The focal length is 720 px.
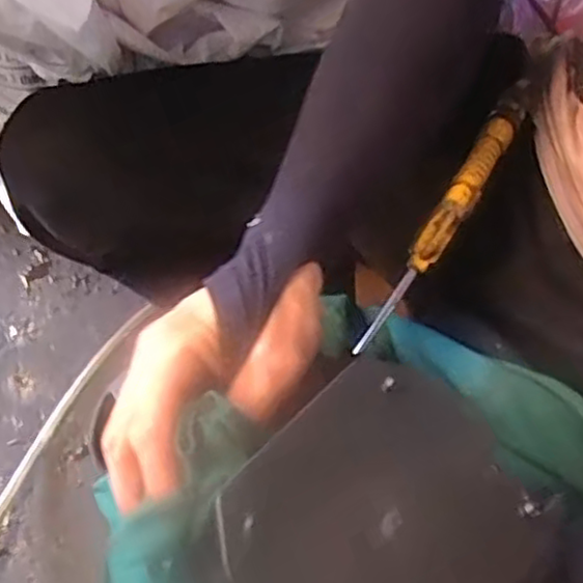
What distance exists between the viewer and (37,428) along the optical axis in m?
0.84

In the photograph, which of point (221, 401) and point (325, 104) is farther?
point (325, 104)

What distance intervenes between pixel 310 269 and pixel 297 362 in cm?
4.8

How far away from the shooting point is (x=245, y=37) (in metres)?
0.48

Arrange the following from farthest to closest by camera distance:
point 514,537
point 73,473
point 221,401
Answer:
point 73,473, point 514,537, point 221,401

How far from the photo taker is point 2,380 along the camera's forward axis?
841 millimetres

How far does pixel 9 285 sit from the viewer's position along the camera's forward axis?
2.795ft

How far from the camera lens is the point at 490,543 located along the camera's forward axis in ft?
1.35

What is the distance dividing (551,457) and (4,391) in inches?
25.08

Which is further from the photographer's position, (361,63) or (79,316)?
(79,316)

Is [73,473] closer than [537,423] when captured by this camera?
No

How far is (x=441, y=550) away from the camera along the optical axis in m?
0.41

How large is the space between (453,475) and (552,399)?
0.07 m

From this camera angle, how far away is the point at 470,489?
42.8 centimetres

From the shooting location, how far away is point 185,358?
1.005 ft

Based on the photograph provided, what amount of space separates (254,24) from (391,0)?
0.10 m

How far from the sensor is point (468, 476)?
43.2 centimetres

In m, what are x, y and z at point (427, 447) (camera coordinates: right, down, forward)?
(0.083, 0.094, 0.443)

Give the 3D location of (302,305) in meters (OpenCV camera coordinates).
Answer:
(0.005, 0.006, 0.332)

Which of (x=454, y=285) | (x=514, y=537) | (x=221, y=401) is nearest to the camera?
(x=221, y=401)

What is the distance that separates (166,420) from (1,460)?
2.048 feet

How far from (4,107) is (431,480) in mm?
460

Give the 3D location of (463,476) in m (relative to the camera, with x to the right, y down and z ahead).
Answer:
(0.101, 0.109, 0.432)
